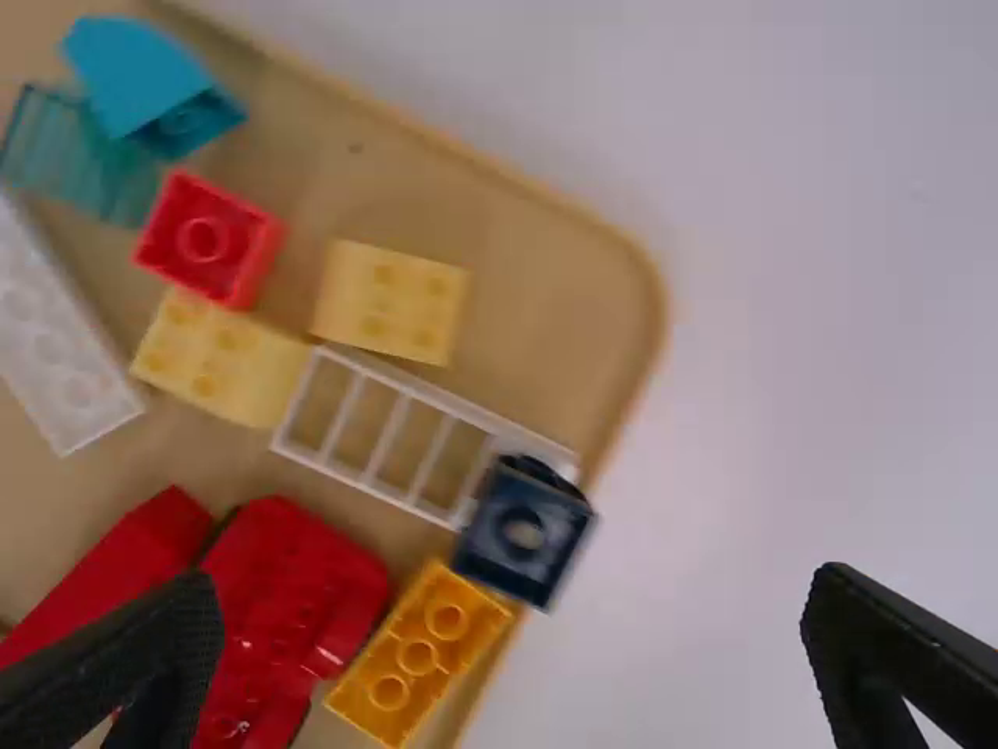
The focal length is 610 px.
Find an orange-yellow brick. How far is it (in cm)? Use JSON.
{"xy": [417, 653], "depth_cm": 20.7}
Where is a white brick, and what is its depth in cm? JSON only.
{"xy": [60, 328], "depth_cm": 19.8}
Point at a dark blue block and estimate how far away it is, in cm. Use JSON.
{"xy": [524, 531], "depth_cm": 17.6}
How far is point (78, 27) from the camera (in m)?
0.17
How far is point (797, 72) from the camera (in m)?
0.21
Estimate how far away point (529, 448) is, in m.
0.22
